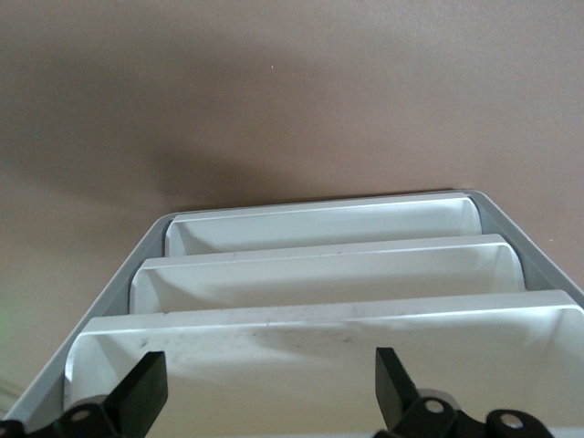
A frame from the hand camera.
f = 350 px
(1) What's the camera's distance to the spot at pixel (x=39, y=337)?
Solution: Approximately 42.7 centimeters
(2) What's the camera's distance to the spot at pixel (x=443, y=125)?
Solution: Approximately 27.4 centimeters
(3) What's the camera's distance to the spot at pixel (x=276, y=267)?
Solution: Approximately 23.9 centimeters
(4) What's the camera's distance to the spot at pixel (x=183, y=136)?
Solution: Approximately 29.0 centimeters
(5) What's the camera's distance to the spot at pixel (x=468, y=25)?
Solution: Approximately 23.9 centimeters
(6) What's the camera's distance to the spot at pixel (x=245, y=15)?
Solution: Approximately 24.3 centimeters
